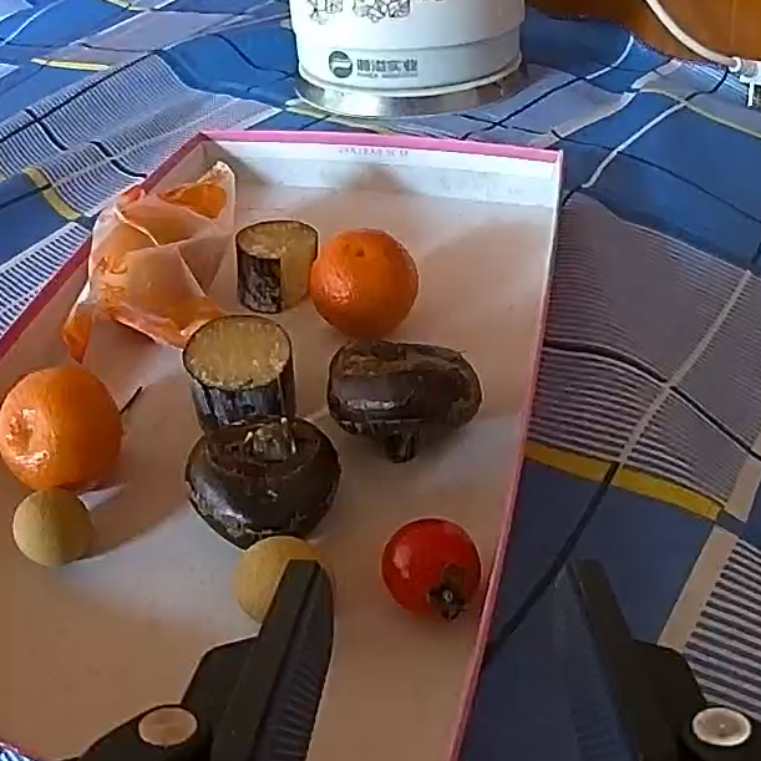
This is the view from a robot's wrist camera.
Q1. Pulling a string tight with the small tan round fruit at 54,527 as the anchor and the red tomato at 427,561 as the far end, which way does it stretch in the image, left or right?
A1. Right.

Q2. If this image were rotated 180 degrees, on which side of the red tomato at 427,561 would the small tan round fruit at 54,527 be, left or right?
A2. Right.

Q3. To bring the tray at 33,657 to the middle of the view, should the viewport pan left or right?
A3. Left.

